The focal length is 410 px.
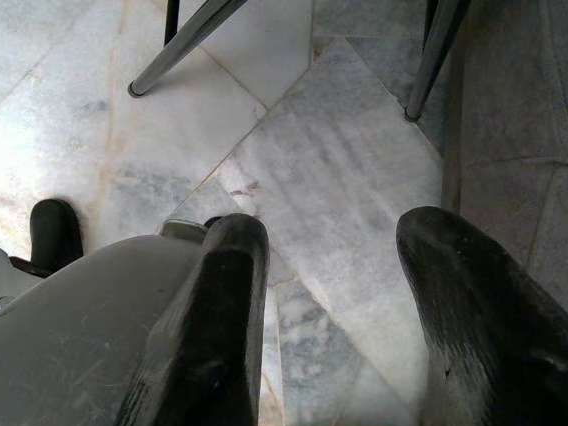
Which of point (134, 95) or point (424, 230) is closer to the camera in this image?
point (424, 230)

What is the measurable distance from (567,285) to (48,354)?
1.037 ft

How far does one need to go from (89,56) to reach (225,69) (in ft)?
0.67

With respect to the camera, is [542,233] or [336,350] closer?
[542,233]

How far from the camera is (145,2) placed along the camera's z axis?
600 millimetres

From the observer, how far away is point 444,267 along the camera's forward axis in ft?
0.25

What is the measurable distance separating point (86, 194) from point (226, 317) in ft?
2.14

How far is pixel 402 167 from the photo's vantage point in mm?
654

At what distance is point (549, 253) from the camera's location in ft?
0.98

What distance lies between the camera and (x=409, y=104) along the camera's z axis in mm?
606

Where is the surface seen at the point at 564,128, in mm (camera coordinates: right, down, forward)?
(196, -59, 282)

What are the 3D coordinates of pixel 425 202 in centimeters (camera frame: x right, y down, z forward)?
(22.8, -1.7, 65.5)

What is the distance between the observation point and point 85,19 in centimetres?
59.4

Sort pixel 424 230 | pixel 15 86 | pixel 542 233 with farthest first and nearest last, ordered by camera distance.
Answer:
pixel 15 86
pixel 542 233
pixel 424 230

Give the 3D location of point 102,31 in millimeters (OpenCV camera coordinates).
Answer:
(-274, -273, 597)

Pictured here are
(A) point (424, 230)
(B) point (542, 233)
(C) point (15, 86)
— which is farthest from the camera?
(C) point (15, 86)

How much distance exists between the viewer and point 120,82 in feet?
2.02

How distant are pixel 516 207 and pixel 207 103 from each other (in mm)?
468

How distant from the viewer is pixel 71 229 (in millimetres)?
621

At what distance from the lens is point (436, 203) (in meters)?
0.66

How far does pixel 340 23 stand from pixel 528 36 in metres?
0.38

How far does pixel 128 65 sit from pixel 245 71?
0.18 metres

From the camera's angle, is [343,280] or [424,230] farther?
[343,280]
